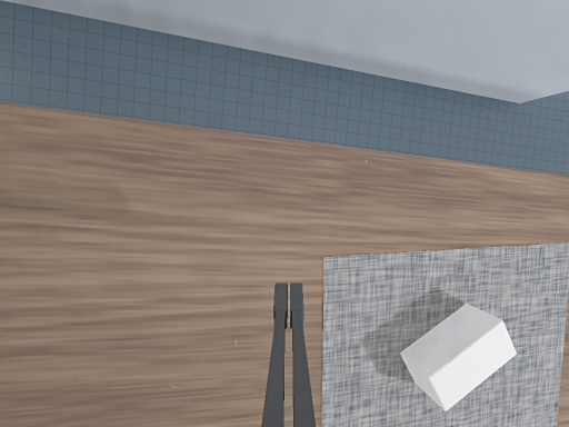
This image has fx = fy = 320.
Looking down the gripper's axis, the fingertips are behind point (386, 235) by 9.1 centimeters.
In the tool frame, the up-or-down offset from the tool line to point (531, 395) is 19.3 centimeters down.
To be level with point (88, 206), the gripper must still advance 5.3 centimeters.
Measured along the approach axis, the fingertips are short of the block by 3.2 centimeters.
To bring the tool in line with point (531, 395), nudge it right.
